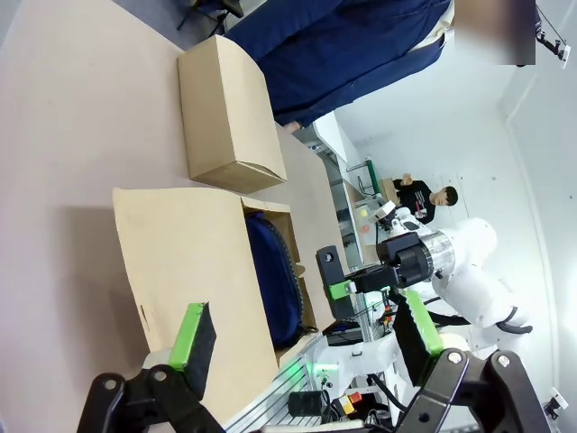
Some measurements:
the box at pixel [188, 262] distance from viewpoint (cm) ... 31.7
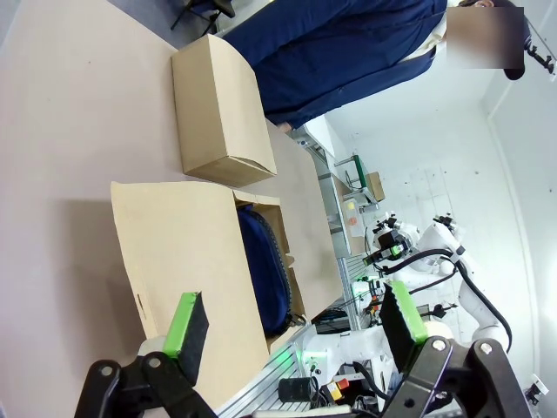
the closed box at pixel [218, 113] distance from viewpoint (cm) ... 45.7
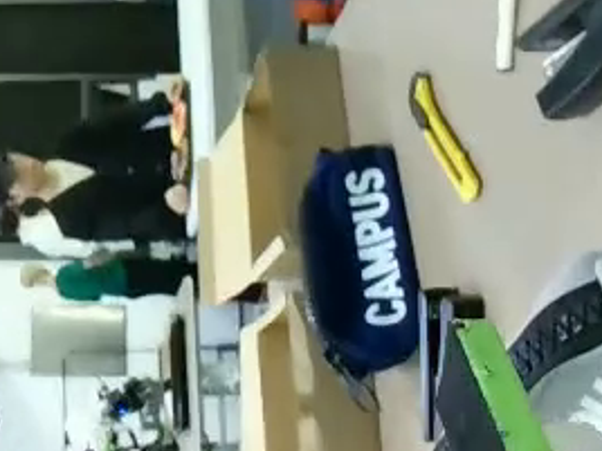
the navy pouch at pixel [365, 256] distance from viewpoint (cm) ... 74.0
